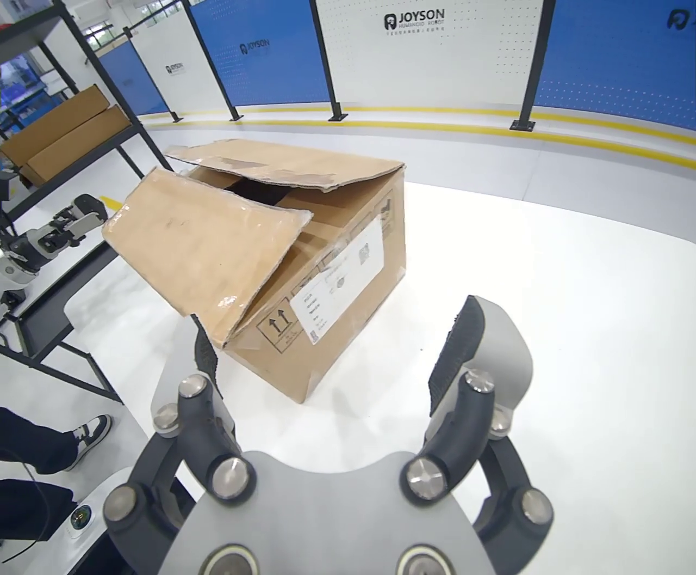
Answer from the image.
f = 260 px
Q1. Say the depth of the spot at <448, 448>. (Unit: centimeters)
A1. About 6.2 centimetres.

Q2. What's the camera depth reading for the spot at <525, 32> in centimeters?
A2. About 136.8 centimetres.

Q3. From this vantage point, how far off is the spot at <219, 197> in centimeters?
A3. About 24.5 centimetres.

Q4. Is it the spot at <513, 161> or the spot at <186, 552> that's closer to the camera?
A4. The spot at <186, 552>.

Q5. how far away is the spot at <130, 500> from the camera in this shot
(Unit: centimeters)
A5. About 6.1 centimetres.

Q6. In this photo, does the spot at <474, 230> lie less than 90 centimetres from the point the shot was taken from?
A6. Yep.

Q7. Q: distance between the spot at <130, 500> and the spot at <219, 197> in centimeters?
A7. About 23.7 centimetres.

